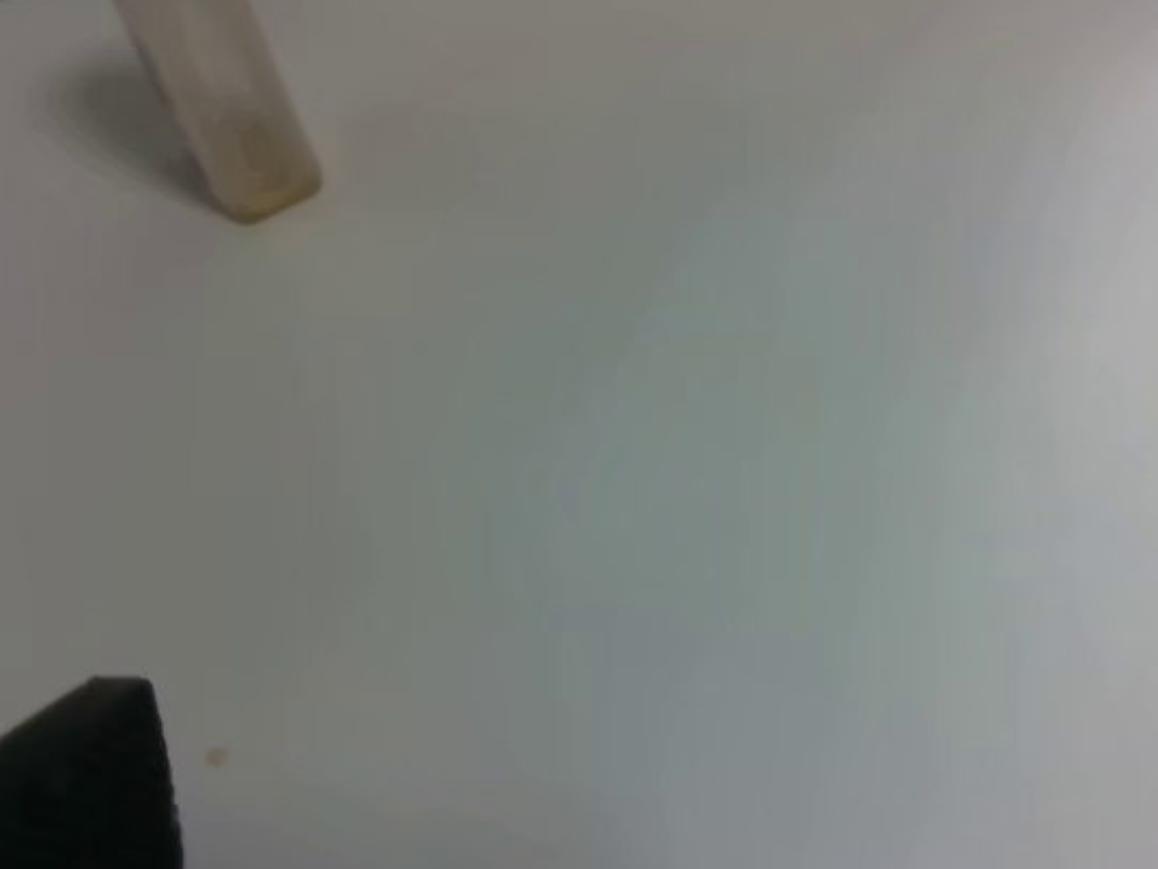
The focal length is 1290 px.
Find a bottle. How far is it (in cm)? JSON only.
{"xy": [207, 87], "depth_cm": 46.0}
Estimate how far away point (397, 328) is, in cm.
46.1
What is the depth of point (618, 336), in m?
0.451
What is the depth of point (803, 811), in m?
0.341
